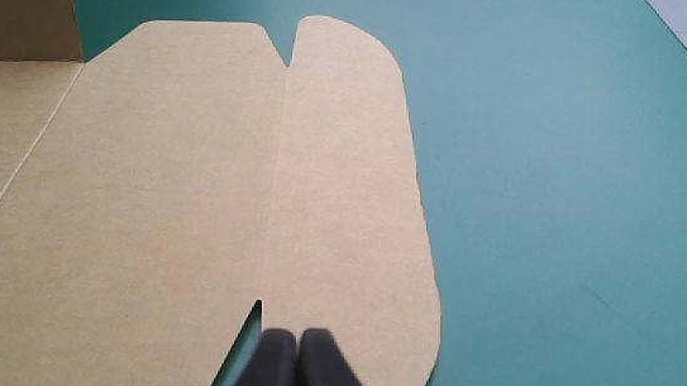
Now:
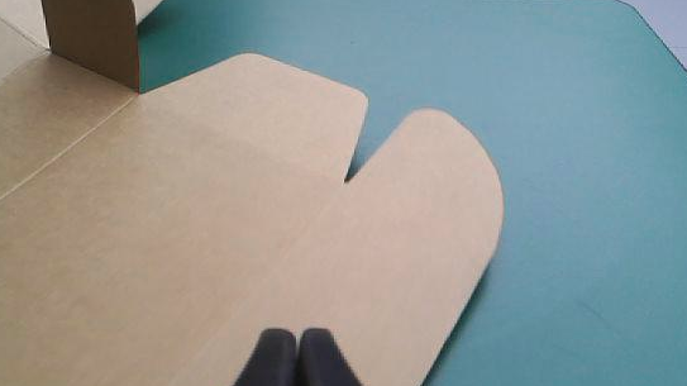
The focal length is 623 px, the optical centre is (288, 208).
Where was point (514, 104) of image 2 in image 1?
[515, 89]
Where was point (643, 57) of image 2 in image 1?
[645, 40]
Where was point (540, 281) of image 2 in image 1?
[542, 266]
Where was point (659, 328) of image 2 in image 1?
[660, 311]
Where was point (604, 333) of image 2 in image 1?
[604, 316]
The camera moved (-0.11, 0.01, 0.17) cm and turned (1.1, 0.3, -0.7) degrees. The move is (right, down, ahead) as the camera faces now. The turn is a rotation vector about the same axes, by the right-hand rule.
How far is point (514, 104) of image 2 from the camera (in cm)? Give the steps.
Match in image 1: (515, 89)
Lens distortion: small
Corrected for the turn = (515, 89) rotated by (-1.1, -0.3, 0.7) degrees = (512, 104)
Disparity in x = 512 − 514 = -2 px, too small to triangulate
Depth ≈ 52.9 cm
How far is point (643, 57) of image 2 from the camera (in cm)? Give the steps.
Match in image 1: (645, 40)
Lens distortion: small
Corrected for the turn = (645, 40) rotated by (-1.1, -0.3, 0.7) degrees = (641, 58)
Disparity in x = 641 − 643 = -2 px, too small to triangulate
Depth ≈ 60.0 cm
